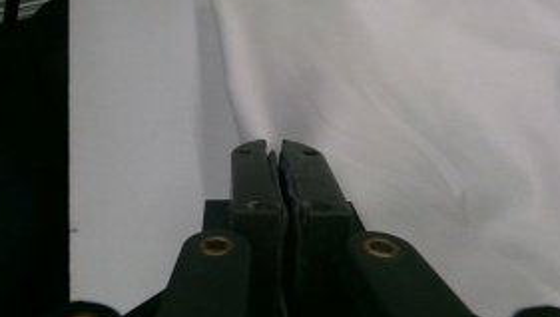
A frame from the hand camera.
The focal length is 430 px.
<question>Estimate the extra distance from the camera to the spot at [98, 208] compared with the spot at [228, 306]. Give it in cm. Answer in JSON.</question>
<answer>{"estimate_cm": 8.4}</answer>
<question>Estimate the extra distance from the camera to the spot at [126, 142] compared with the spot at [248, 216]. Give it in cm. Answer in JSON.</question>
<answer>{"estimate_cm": 7.9}</answer>
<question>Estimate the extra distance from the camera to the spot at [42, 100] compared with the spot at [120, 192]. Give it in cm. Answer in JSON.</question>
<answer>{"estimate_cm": 7.0}</answer>
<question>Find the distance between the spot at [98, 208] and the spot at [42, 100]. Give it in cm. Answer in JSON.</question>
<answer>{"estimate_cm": 10.7}</answer>
